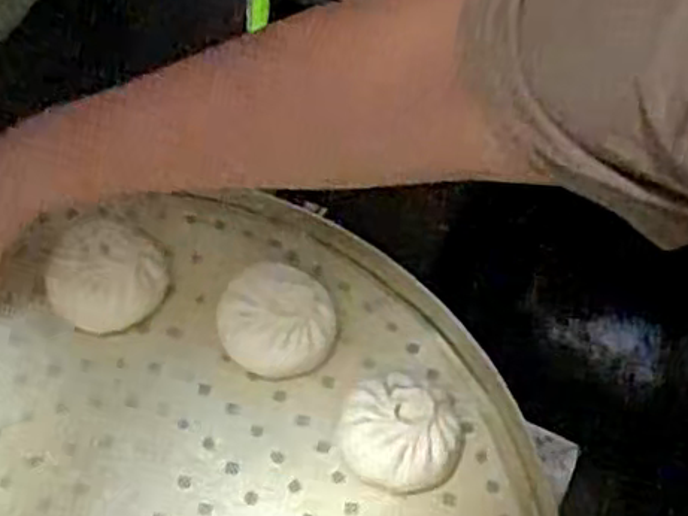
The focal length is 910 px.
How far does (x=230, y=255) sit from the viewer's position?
22.75 inches

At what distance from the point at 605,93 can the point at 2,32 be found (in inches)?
18.85

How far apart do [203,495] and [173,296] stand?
0.426ft

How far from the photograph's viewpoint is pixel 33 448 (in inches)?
19.47

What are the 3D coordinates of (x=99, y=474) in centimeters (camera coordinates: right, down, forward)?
(-13.7, 12.1, 49.1)

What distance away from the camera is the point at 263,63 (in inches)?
16.34

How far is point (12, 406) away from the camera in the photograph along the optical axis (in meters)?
0.505

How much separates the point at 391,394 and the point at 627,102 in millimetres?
228

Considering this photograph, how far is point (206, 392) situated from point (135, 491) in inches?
2.84

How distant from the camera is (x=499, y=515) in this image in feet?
1.665

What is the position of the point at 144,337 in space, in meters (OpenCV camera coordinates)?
(-0.122, 0.049, 0.542)

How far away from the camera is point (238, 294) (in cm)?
51.7

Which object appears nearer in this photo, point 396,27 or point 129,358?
point 396,27

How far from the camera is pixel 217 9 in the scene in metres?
0.981

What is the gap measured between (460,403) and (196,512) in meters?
0.169

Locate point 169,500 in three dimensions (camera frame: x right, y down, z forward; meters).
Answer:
(-0.097, 0.135, 0.489)

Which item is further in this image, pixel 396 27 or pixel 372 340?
pixel 372 340

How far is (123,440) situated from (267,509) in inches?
3.58

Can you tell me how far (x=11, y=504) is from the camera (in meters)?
0.476

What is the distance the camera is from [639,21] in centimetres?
32.0
